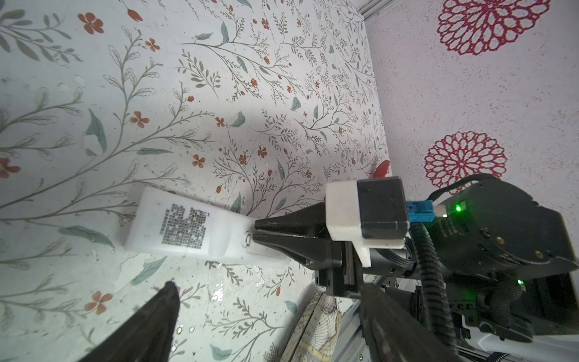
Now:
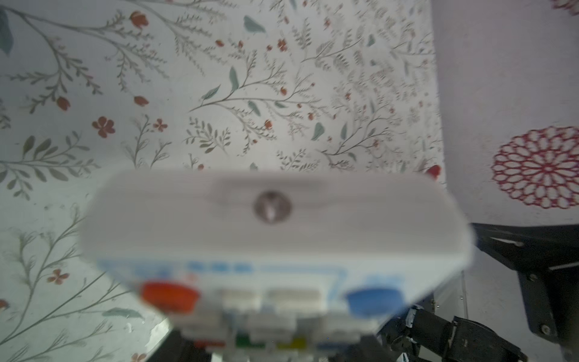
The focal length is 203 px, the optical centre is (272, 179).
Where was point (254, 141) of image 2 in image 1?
[242, 93]
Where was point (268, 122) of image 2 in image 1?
[254, 81]
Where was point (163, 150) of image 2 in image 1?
[154, 69]
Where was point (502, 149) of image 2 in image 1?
[429, 152]
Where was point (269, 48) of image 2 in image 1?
[254, 21]
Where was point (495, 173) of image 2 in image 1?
[427, 171]
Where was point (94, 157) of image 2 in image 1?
[75, 48]
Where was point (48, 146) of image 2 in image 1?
[20, 17]
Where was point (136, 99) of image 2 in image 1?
[129, 11]
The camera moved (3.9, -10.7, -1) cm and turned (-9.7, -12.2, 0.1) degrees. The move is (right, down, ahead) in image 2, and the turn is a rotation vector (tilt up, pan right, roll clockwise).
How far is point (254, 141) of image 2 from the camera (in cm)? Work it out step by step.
Same point in image 1: (242, 93)
Lens distortion: small
Corrected for the turn = (242, 93) rotated by (9.7, 12.2, -0.1) degrees = (285, 50)
Disparity in y = 50 − 141 = -91 px
Pixels from centre = 50 − 179 = -129 px
Depth = (focal length × move down − pixels from centre × move ahead) ÷ disparity = (203 × (-10.7) − (-129) × (-1)) ÷ (-91) = (-2172.1 − 129) ÷ (-91) = -2301.1 ÷ (-91) = 25.3 cm
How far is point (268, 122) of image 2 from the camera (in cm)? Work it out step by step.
Same point in image 1: (254, 81)
Lens distortion: small, but non-square pixels can throw off triangulation
Estimated depth ≈ 27.3 cm
